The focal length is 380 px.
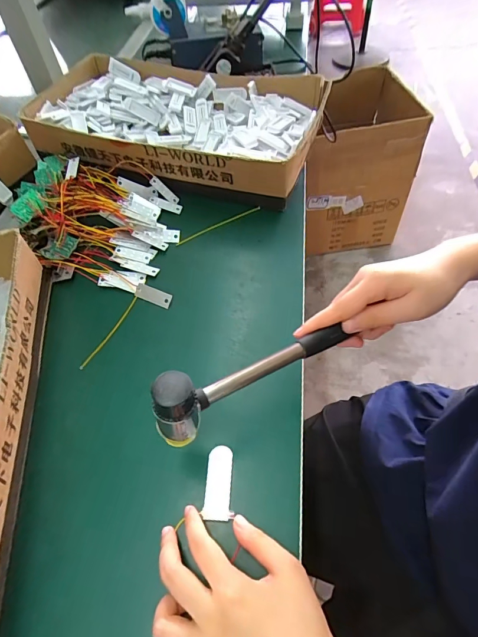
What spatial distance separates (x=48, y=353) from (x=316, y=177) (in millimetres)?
1041

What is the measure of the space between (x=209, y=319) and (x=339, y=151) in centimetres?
92.9

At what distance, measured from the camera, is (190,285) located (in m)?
0.44

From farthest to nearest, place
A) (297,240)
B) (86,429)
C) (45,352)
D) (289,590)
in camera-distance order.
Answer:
(297,240)
(45,352)
(86,429)
(289,590)

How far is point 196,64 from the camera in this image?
2.381 ft

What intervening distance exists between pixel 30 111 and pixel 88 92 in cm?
10.0

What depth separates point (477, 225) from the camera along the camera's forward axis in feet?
5.29

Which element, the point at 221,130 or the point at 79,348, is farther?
the point at 221,130

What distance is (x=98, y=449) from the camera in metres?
0.34

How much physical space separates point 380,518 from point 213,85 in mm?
668

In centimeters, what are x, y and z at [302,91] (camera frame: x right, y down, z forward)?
(10.1, -36.4, 59.9)

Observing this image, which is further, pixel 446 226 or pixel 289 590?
pixel 446 226

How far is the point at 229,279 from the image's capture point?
447 millimetres

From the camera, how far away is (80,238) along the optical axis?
0.47m

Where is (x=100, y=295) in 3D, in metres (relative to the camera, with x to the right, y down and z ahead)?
(-0.164, -0.027, 0.442)

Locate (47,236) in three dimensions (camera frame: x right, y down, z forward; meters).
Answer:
(-0.247, -0.106, 0.484)

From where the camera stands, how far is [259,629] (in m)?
0.23

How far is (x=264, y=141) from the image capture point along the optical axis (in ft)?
1.65

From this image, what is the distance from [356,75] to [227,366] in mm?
1399

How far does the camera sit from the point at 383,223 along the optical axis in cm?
142.4

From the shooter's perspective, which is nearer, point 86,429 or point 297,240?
point 86,429

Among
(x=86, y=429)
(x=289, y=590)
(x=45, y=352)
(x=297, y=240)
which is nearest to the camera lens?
(x=289, y=590)

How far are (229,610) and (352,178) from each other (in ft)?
4.05
